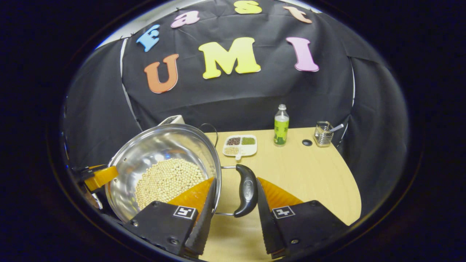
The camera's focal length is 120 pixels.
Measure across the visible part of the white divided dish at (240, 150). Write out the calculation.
Physical span ≈ 16.1 cm
Edge pixels: (223, 147), (256, 147)
Span in the image = 256 - 223 = 33 px
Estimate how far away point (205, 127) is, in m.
0.82
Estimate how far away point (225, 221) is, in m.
0.25
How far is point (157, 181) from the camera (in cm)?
19.6
